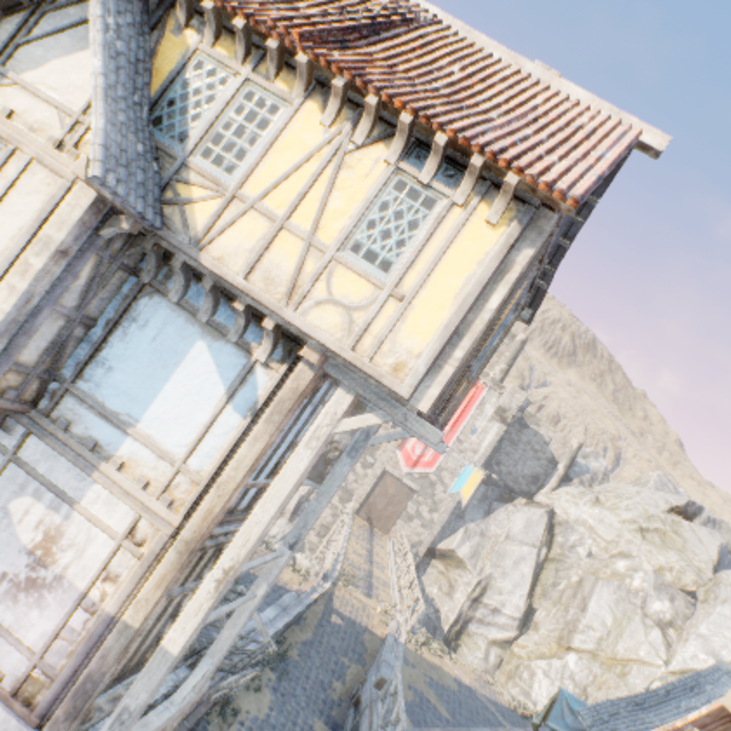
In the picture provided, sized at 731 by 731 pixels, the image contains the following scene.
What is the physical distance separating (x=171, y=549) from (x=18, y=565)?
2.19 metres

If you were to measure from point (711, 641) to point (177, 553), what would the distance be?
113ft

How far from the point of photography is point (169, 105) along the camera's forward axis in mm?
8007

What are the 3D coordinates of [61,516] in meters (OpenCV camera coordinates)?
(-3.99, 2.03, 7.70)

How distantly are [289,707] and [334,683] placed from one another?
7.64ft

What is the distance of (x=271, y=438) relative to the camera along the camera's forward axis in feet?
23.9

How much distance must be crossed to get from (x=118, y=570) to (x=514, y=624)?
35283mm

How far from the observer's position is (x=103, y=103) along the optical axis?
22.3 ft

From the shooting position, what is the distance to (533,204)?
22.4 feet

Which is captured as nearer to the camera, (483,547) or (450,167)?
(450,167)

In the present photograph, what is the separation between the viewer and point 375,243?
7118 mm

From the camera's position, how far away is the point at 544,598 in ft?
123

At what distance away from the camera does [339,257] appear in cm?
713

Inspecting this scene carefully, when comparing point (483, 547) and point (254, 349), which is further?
point (483, 547)

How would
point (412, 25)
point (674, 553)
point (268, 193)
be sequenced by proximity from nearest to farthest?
point (268, 193) < point (412, 25) < point (674, 553)

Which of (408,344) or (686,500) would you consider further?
(686,500)

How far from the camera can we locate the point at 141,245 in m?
7.87

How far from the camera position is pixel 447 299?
6819 mm

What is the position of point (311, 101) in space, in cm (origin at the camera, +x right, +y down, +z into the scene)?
(-67, -346, 767)

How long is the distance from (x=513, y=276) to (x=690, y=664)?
3284 cm

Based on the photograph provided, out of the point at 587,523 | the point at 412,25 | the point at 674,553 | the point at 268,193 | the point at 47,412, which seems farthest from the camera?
the point at 587,523

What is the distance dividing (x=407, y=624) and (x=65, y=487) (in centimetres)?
1867

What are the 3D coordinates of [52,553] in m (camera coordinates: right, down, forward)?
(-4.07, 2.49, 7.62)
